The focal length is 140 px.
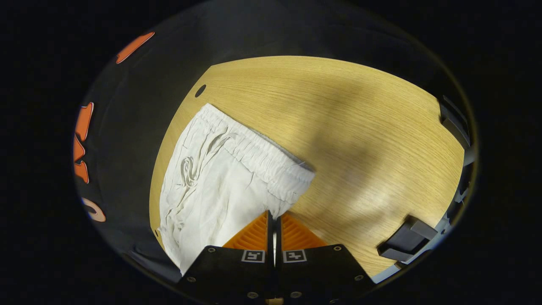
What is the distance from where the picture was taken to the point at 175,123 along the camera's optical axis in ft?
1.29

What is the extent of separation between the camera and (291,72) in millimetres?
184

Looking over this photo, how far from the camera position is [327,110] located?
0.464ft

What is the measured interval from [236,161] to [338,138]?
5.28 inches

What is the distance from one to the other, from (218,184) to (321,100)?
0.19 meters

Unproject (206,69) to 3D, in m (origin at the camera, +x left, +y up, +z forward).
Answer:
(0.286, 0.425, 0.420)

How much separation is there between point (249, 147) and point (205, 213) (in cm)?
14.1

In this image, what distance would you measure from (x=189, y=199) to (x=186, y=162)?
8.7 centimetres

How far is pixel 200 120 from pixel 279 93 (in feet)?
0.62

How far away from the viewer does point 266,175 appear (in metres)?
0.15

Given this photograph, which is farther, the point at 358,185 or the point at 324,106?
the point at 324,106

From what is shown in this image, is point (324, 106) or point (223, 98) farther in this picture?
point (223, 98)

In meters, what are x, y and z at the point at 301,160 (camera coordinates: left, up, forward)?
(-0.032, -0.006, 0.143)

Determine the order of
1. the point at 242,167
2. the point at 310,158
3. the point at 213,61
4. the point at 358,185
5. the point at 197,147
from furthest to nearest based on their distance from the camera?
the point at 213,61
the point at 197,147
the point at 242,167
the point at 310,158
the point at 358,185

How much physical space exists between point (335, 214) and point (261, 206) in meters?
0.08

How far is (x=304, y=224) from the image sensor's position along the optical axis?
0.12 m

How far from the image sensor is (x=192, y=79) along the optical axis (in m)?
0.41

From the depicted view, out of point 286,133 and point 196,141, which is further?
point 196,141

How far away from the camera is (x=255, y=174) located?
161 millimetres

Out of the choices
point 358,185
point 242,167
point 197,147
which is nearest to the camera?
point 358,185

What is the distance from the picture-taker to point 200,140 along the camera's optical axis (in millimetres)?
238

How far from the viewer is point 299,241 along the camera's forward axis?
8.2 cm

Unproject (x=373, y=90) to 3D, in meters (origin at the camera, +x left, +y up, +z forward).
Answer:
(-0.127, 0.092, 0.114)
